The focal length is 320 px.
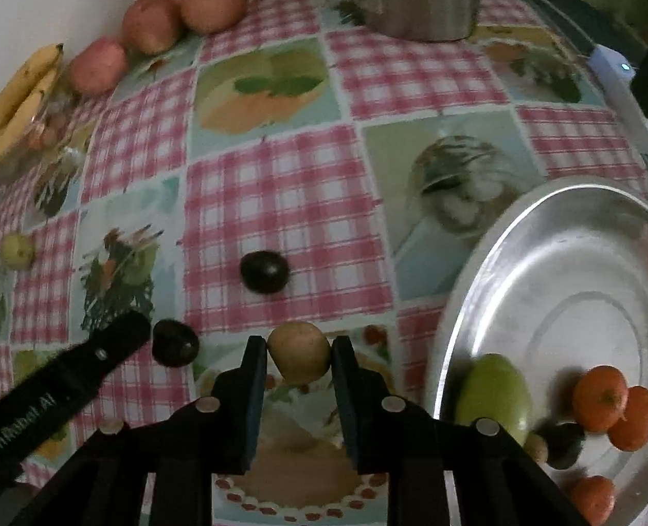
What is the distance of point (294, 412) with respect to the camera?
0.502 ft

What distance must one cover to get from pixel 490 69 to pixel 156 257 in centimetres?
29.3

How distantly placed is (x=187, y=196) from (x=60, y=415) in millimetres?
167

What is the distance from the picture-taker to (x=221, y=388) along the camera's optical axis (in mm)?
88

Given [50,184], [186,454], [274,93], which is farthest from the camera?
[50,184]

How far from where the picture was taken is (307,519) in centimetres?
13.3

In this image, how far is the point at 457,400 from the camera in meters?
0.128

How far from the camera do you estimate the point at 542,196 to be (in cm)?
12.9

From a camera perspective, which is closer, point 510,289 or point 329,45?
point 510,289

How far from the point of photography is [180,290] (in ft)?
0.597

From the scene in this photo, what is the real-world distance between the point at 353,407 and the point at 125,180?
0.244 metres

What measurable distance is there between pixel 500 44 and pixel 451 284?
0.232 metres

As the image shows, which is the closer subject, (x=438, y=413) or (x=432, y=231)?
(x=438, y=413)

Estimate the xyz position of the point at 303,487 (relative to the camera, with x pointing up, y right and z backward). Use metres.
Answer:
(-0.122, -0.008, -0.140)

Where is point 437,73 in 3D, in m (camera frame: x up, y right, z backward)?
(0.142, 0.090, -0.197)

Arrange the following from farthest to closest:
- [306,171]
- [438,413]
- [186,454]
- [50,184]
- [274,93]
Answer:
[50,184] → [274,93] → [306,171] → [438,413] → [186,454]

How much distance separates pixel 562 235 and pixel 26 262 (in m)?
0.433

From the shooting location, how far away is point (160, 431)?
6.6 cm

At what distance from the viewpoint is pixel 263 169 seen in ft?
0.640

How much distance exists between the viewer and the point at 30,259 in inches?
8.23

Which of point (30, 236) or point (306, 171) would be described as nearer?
point (306, 171)

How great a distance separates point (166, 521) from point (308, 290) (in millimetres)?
138

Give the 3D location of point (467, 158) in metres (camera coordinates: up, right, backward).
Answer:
(0.065, 0.091, -0.176)
